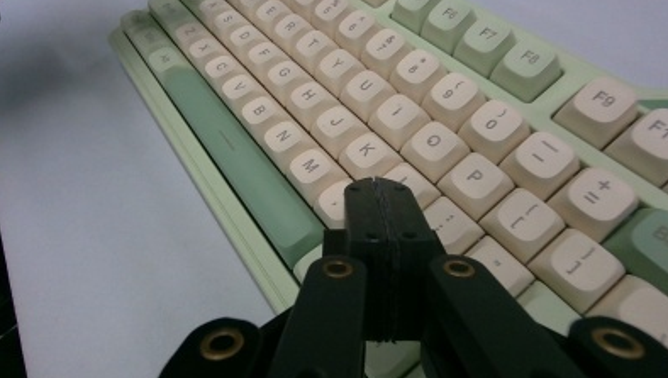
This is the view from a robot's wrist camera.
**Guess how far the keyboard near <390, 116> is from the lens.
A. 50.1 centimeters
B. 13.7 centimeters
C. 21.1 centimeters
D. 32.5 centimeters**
B

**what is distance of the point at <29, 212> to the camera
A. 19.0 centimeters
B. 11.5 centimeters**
A

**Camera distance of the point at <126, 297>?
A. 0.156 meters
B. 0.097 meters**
A

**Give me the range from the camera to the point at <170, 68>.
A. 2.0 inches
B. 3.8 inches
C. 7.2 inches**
C

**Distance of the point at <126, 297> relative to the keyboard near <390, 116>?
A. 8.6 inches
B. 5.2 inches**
B

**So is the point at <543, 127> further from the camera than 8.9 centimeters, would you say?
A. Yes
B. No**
A

